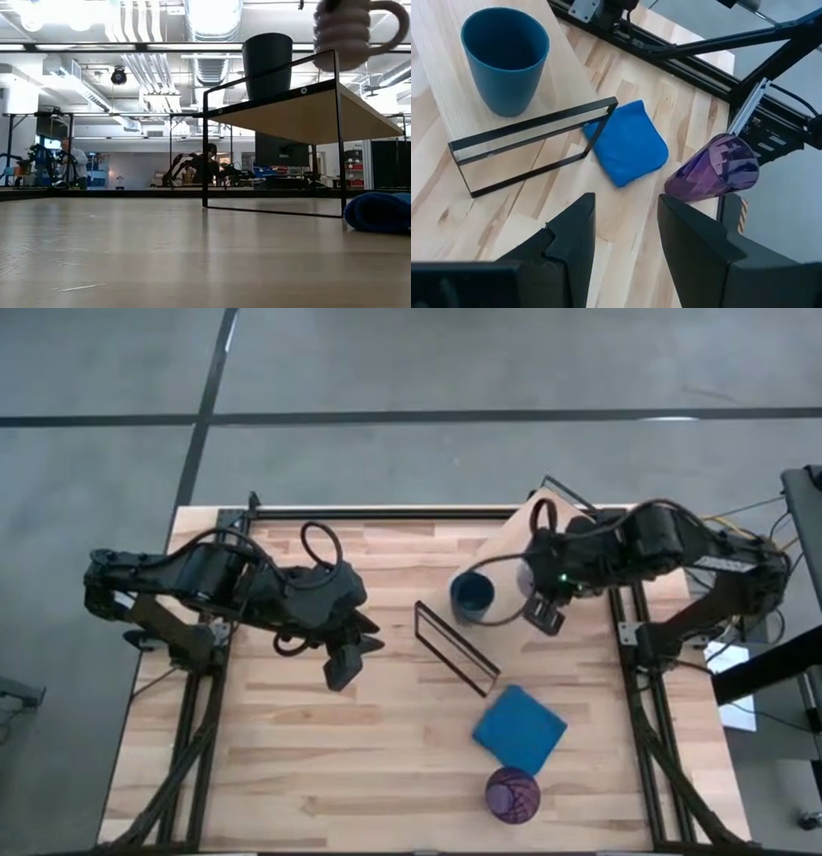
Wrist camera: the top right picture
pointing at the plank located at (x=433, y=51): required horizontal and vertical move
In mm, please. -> Correction is 223 millimetres left and 62 millimetres up.
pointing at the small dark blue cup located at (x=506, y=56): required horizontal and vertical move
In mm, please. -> Correction is 119 millimetres left and 56 millimetres up.
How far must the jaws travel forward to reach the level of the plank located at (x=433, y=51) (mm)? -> The plank located at (x=433, y=51) is 272 millimetres ahead.
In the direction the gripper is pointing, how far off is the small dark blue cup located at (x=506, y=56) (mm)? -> About 234 millimetres.
